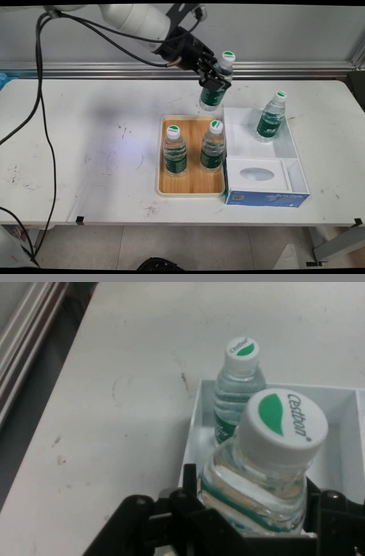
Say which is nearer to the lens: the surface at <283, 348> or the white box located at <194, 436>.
the white box located at <194, 436>

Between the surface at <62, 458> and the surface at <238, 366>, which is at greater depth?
the surface at <62, 458>

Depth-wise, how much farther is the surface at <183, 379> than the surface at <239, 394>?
20.2 cm

